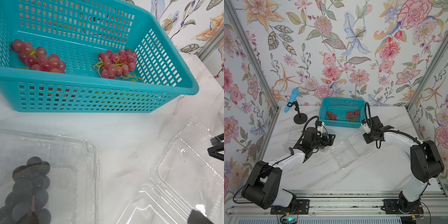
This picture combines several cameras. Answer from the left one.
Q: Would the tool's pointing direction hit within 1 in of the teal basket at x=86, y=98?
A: no
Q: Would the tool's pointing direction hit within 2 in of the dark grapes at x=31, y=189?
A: no
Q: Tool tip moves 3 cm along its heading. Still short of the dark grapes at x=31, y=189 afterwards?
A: yes
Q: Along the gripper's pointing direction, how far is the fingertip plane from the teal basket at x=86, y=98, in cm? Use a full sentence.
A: Ignoring sideways offset, the teal basket at x=86, y=98 is ahead of the fingertips along the tool axis by 17.3 cm.
